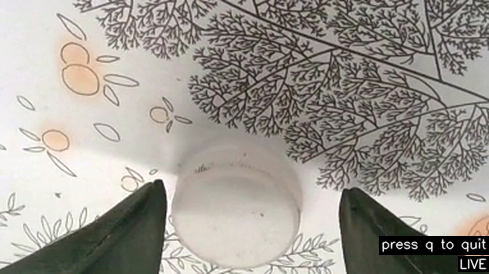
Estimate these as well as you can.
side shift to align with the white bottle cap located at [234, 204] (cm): left by 0.5
